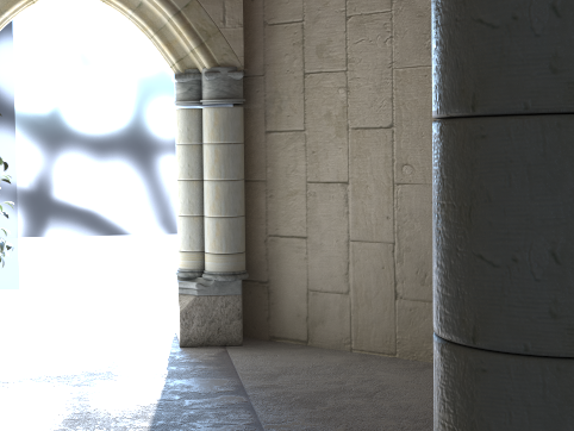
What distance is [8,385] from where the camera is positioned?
5570 millimetres

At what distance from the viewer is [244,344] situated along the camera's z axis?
6.77 m

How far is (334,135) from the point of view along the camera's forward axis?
21.4ft

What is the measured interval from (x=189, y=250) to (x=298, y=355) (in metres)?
1.00

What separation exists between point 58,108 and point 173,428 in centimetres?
420

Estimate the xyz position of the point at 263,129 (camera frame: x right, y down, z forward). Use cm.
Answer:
(-15, -56, 684)

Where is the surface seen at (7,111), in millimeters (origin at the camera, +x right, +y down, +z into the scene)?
(-2226, -834, 8234)

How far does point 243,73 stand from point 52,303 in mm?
3045

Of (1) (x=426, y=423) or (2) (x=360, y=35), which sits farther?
(2) (x=360, y=35)

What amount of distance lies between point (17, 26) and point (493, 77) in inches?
301

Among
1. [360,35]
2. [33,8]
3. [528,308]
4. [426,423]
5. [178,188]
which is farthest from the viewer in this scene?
[33,8]

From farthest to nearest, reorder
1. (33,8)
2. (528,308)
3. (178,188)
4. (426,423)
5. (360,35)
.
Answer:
(33,8)
(178,188)
(360,35)
(426,423)
(528,308)

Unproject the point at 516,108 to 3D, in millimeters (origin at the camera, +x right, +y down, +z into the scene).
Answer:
(217, -102, 1042)

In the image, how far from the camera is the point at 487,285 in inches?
42.2

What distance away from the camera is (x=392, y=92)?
6274 mm

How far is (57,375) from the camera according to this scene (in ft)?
19.1

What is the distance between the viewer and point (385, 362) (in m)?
6.23

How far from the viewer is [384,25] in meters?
6.28

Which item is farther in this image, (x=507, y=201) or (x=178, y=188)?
(x=178, y=188)

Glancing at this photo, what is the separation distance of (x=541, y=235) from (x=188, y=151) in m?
5.80

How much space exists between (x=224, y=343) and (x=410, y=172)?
1.60m

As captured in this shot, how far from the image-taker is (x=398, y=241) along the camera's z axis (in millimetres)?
6313
